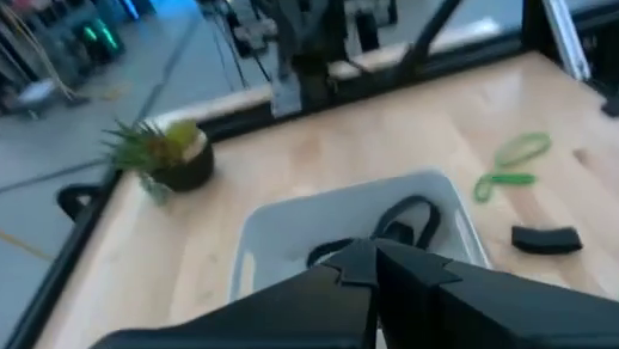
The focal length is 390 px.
Please report the distance between the lens and the point at <380, 142>.
=> 0.53 metres.
ok so the point at <40, 86> and the point at <339, 157>, which one is further away from the camera in this shot
=> The point at <40, 86>.
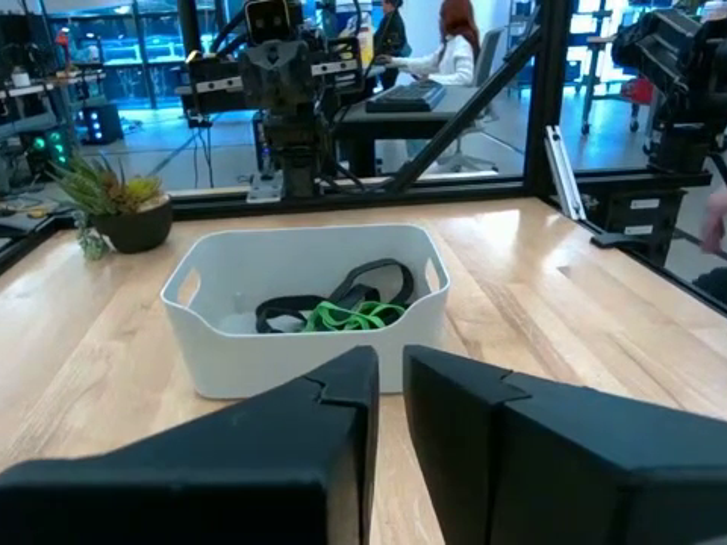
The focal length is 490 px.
Please report the distance between the lens and the point at <438, 90>.
=> 1.31 metres.
ok so the point at <547, 103> and the point at <115, 196>, which one is further away from the camera in this shot
=> The point at <547, 103>.
